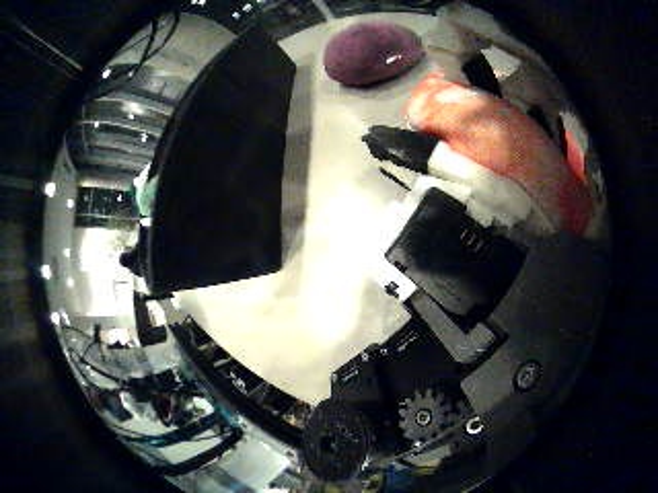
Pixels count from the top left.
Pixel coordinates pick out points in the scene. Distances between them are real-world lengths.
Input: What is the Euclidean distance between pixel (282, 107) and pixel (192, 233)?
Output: 21.3 cm
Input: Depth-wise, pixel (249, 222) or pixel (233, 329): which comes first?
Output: Pixel (249, 222)
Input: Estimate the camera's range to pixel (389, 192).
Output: 13.6 cm
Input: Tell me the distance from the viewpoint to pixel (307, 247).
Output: 17.2 cm
